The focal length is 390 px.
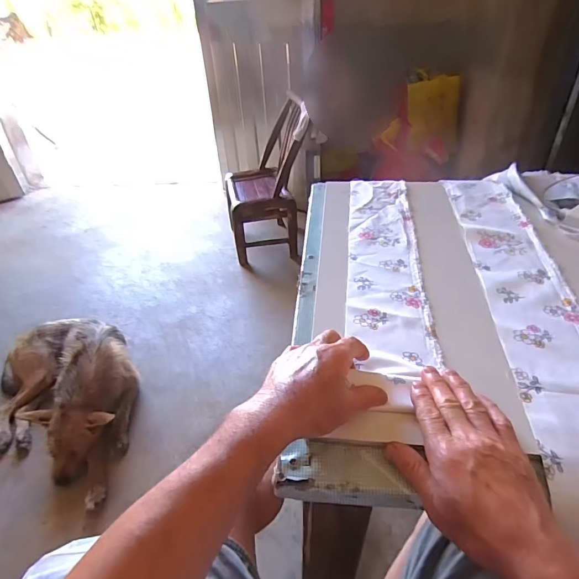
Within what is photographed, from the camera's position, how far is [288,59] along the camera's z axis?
172.9 cm

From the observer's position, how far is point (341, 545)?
1.553ft

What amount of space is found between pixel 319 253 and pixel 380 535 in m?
0.66

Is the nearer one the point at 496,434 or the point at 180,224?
the point at 496,434

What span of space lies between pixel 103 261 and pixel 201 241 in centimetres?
47.6

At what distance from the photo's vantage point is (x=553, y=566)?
24.7 centimetres

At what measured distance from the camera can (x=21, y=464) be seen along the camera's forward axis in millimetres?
1037

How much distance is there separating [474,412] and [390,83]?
1.94 m

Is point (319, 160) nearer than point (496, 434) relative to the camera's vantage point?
No

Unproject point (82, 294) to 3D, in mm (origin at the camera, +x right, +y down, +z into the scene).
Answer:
(-810, 21, 1520)

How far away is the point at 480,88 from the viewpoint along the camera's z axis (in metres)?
1.82

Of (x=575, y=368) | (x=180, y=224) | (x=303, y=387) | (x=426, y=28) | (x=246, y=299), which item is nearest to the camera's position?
(x=303, y=387)

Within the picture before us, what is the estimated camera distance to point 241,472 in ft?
0.92

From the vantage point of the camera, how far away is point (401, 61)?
1.84m

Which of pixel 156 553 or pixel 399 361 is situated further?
pixel 399 361

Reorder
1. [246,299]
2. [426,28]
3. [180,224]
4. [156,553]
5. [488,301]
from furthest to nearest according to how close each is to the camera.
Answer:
[180,224], [426,28], [246,299], [488,301], [156,553]

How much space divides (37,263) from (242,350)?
1.06m

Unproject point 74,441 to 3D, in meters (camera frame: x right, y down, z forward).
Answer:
(-0.543, 0.384, 0.982)

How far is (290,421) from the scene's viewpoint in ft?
1.01

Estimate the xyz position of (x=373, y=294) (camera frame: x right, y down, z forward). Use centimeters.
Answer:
(11.4, 0.7, 52.9)

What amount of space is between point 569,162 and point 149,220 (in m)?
2.19

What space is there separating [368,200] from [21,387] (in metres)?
1.17

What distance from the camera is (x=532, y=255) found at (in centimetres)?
58.7
